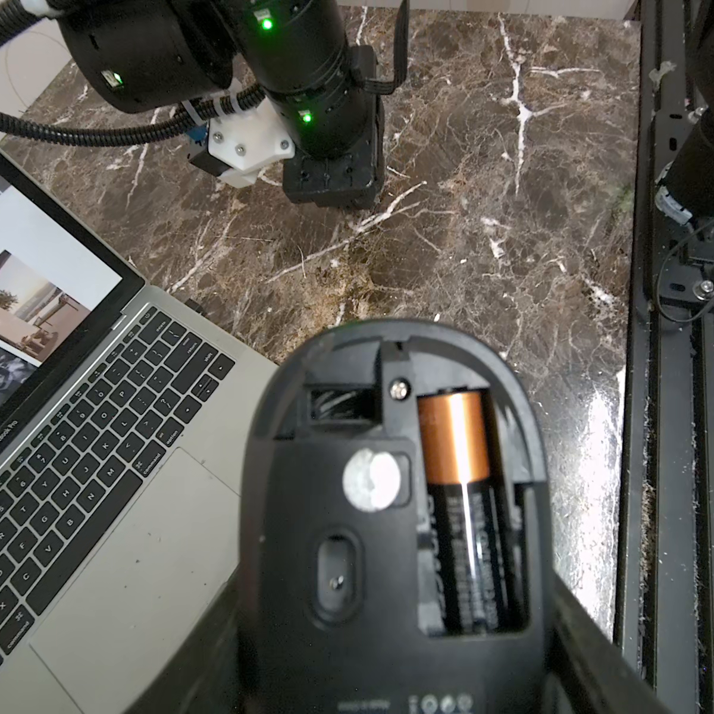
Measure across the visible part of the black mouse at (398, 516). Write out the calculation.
Real size ≈ 5.6 cm
Edge pixels: (240, 516), (550, 516)
Apparent size = 550 − 240 = 310 px
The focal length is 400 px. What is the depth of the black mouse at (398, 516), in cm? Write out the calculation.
Distance from the camera = focal length × real size ÷ apparent size = 400 × 5.6 ÷ 310 = 7.2 cm
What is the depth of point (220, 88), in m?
0.209
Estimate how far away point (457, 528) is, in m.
0.073
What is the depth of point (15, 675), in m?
0.243
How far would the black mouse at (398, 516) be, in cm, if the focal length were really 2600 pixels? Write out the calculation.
Distance from the camera = focal length × real size ÷ apparent size = 2600 × 5.6 ÷ 310 = 47.0 cm
